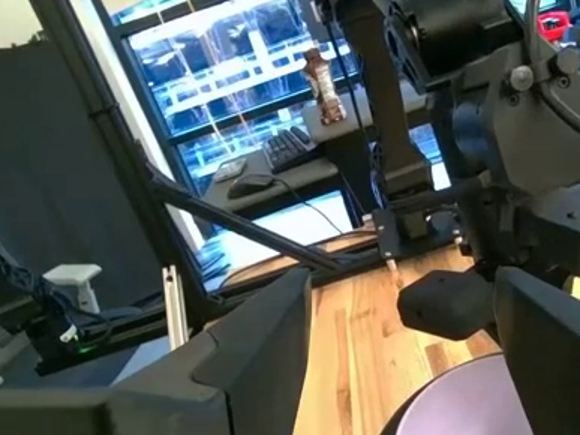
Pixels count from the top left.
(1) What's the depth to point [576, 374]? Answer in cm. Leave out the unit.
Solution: 7
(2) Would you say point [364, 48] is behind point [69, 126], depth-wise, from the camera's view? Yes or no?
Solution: No
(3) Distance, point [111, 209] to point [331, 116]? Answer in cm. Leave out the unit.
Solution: 247
